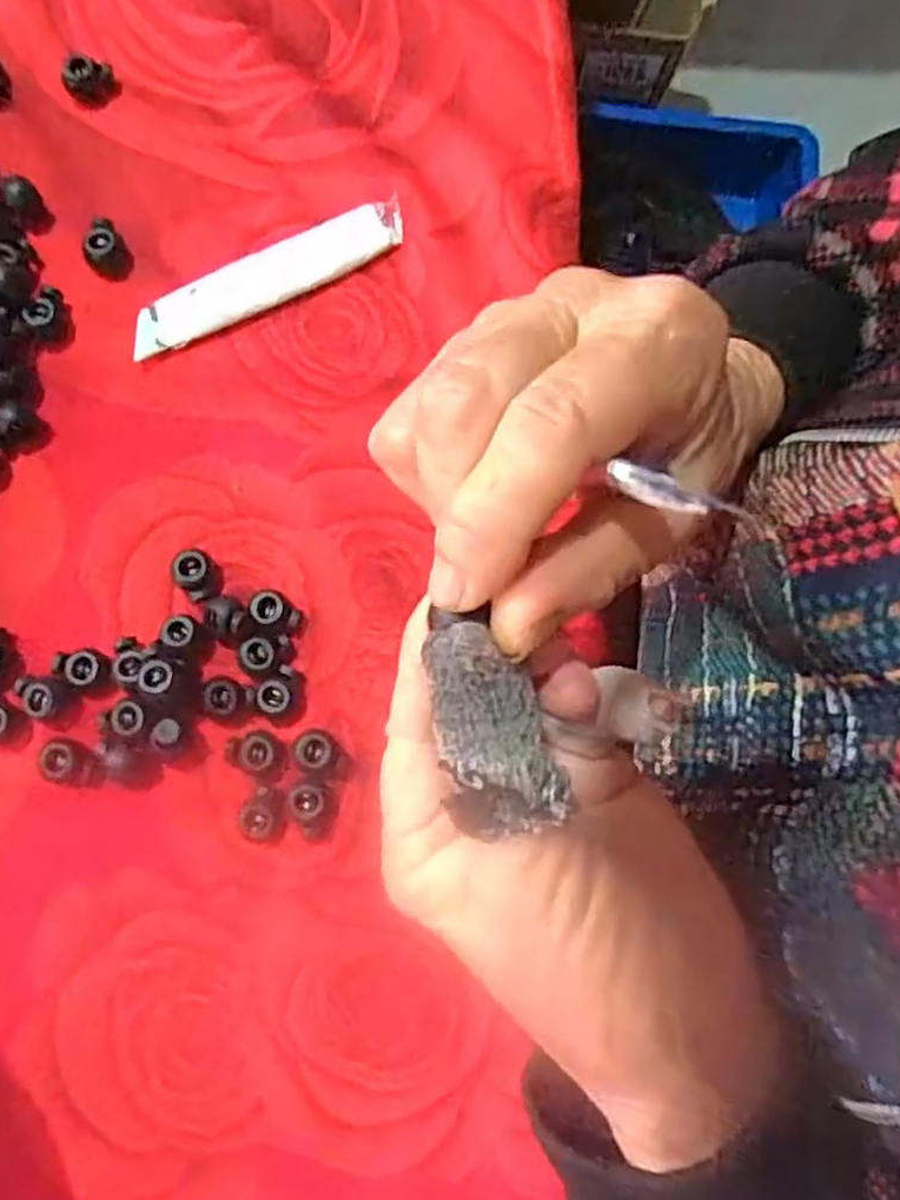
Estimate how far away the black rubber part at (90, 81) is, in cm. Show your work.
Edge pixels: (61, 81), (118, 81)
Real size ≈ 2.3 cm
Apparent size = 118 − 61 = 57 px
Focal length ≈ 800 px
Distance = focal length × real size / apparent size = 800 × 2.3 / 57 = 32.3 cm
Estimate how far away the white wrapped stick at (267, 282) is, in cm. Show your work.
Edge pixels: (134, 338), (402, 220)
Real size ≈ 11.1 cm
Apparent size = √((402 − 134)² + (338 − 220)²) = 293 px
Distance = focal length × real size / apparent size = 800 × 11.1 / 293 = 30.3 cm
